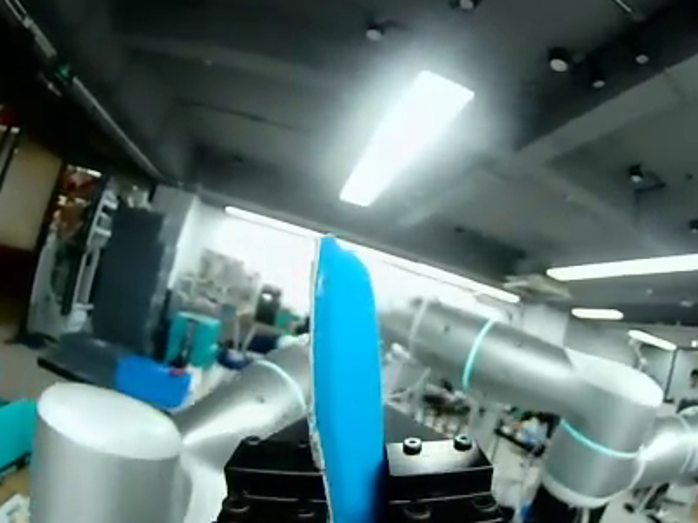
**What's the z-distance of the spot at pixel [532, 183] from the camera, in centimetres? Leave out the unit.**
381.4

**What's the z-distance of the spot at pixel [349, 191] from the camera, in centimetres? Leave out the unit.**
366.4

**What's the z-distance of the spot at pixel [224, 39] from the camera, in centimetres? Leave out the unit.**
249.0

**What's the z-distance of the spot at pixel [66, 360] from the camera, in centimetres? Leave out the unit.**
123.6

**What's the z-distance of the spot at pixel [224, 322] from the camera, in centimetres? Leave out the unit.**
629.1

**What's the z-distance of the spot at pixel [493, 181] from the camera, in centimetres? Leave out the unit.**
375.3

